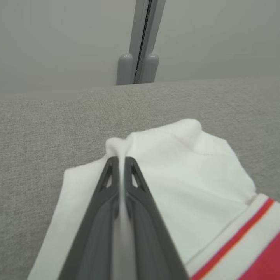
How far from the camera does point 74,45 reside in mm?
445

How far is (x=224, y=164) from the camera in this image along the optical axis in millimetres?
153

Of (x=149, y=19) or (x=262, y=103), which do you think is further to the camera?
(x=149, y=19)

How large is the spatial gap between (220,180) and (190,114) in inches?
2.79

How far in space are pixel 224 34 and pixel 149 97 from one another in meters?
0.493

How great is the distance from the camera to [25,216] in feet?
0.321

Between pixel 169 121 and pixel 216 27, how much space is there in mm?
491

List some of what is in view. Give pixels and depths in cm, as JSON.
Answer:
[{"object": "grey post", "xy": [136, 58], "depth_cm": 52.7}]

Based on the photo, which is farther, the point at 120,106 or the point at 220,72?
the point at 220,72

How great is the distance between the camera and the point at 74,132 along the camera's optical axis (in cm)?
14.6

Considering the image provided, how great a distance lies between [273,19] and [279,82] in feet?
1.376

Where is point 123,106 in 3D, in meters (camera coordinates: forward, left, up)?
(0.179, 0.015, 0.031)

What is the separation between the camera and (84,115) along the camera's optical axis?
16.2cm

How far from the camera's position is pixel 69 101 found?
172 mm

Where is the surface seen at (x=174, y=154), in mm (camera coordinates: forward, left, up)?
(145, -26, -11)

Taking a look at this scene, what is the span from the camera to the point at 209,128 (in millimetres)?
177

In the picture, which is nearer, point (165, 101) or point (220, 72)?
point (165, 101)

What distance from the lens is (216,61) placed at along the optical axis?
624mm
